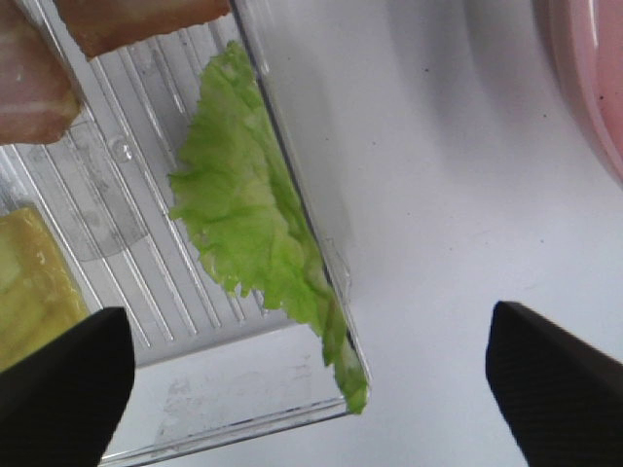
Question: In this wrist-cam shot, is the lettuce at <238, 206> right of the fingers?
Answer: No.

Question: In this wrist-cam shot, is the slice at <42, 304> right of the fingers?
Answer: No.

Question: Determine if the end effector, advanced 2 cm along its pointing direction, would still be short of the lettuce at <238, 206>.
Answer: Yes.

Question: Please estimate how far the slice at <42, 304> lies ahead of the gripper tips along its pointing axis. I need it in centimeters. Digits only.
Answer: 6.6

